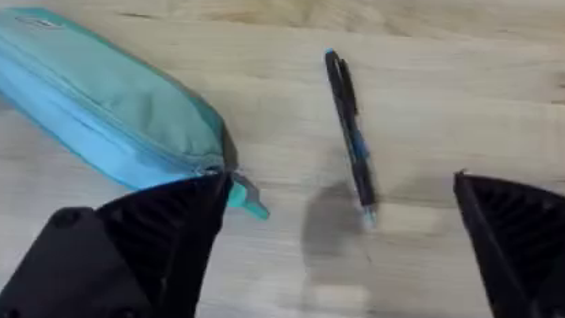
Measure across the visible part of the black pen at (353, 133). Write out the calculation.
Real size ≈ 14.2 cm
Edge pixels: (333, 51), (376, 221)
Apparent size = √((376 − 333)² + (221 − 51)²) = 175 px
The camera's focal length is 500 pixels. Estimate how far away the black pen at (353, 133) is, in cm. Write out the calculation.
Depth = focal length × real size / apparent size = 500 × 14.2 / 175 = 40.6 cm
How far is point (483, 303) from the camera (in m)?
0.382
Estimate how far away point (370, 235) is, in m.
0.395
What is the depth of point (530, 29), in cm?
40.8
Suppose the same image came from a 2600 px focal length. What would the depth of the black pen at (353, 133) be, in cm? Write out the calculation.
Depth = focal length × real size / apparent size = 2600 × 14.2 / 175 = 211.0 cm
